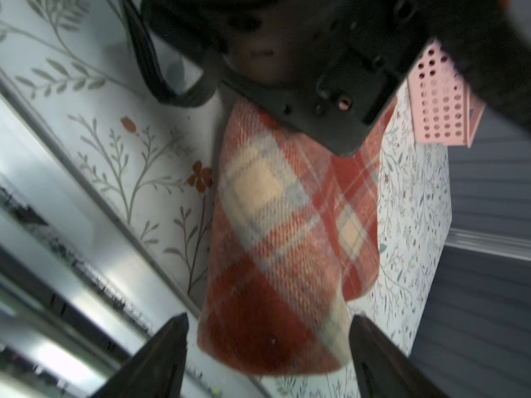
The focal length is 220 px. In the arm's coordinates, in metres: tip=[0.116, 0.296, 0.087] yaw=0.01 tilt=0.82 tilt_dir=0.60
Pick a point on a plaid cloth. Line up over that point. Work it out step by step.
Plaid cloth: at (293, 257)
Where the gripper would land: (248, 304)
Gap right in the image ≈ 0.018 m
Gap up in the image ≈ 0.021 m
Image right, in the arm's axes = (cos(yaw), sin(yaw)) = (cos(0.01), sin(0.01)) = (1.000, 0.010)
Image up, in the arm's axes = (-sin(yaw), cos(yaw)) = (-0.010, 1.000)
Move = gap right × image right + gap up × image up = 0.018 × (1.000, 0.010) + 0.021 × (-0.010, 1.000) = (0.018, 0.021) m
Goal = tip + move = (0.116, 0.296) + (0.018, 0.021) = (0.134, 0.317) m
Distance to move = √(0.018² + 0.021²) = 0.028 m
Lined up before moving (within 0.02 m)? 0.028 ≥ 0.02, so no
